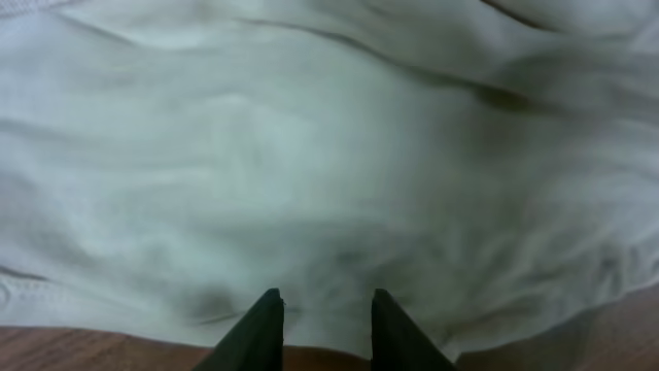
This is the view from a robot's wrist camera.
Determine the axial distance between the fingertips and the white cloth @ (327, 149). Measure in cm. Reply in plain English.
In the pointing direction, the distance still to close between the jaws and the white cloth @ (327, 149) is 3.6 cm.
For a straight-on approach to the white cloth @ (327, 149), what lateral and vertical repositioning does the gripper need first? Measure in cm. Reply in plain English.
The lateral and vertical move bringing the gripper in line with the white cloth @ (327, 149) is 0.0 cm right and 3.4 cm up.
